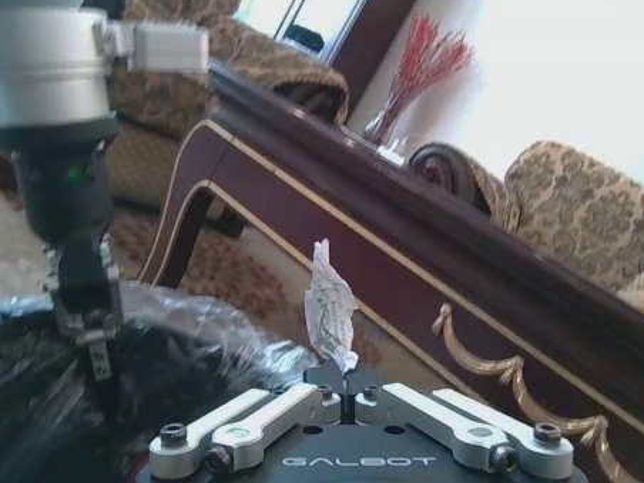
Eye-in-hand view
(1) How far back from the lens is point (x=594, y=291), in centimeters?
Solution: about 61.7 centimeters
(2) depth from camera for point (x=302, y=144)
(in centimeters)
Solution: about 89.8 centimeters
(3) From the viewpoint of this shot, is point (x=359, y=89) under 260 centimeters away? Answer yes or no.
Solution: no
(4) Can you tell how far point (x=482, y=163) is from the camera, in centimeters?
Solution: about 296.5 centimeters
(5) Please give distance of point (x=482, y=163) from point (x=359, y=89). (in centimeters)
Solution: about 90.9 centimeters
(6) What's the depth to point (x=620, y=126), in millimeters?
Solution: about 2642 millimeters
